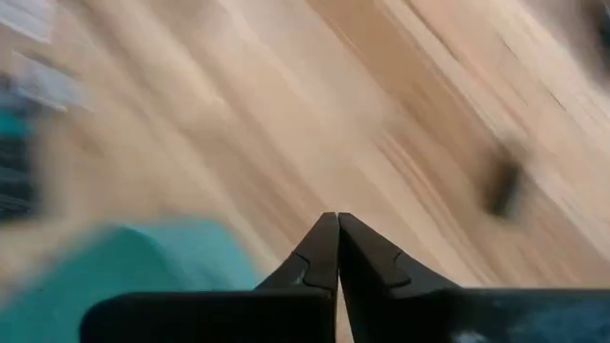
How far does the dark blurred battery at (x=502, y=186) sit from pixel (x=490, y=47)?
A) 9 cm
B) 4 cm
A
How far is pixel (x=557, y=266) to pixel (x=140, y=131)?
A) 64 cm
B) 137 cm
C) 30 cm
D) 14 cm
C
i need the depth for pixel (x=221, y=69)
A) 5 cm
B) 11 cm
C) 3 cm
D) 23 cm
D
Depth estimate for pixel (x=490, y=47), please.
A) 19 cm
B) 9 cm
A
Which of pixel (x=397, y=96) and pixel (x=76, y=149) is the camera farther from?
A) pixel (x=76, y=149)
B) pixel (x=397, y=96)
A
What depth does the camera see the dark blurred battery at (x=502, y=186) at?
A) 9 cm
B) 19 cm
C) 4 cm
B
Quick one: depth of pixel (x=140, y=131)?
A) 24 cm
B) 52 cm
C) 12 cm
A
From the camera, how far is pixel (x=557, y=266)?
A) 3 cm
B) 5 cm
C) 10 cm
D) 19 cm
D
